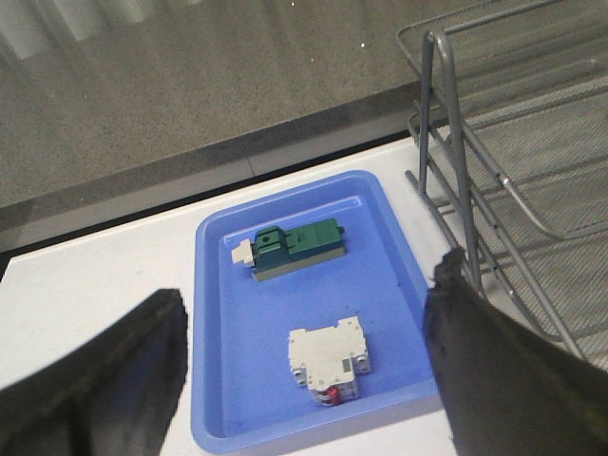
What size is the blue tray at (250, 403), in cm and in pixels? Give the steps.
True span: about 25.8 cm
Opposite edges: (194, 341), (421, 274)
Apparent span = sqrt((421 - 194)^2 + (341 - 274)^2) = 237 px
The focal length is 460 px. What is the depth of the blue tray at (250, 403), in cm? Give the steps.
Depth = focal length * true span / apparent span = 460 * 25.8 / 237 = 50.1 cm
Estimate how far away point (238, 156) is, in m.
0.699
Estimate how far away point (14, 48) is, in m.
1.107
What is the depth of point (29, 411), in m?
0.062
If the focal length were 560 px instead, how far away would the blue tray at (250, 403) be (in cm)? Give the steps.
Depth = focal length * true span / apparent span = 560 * 25.8 / 237 = 61.0 cm
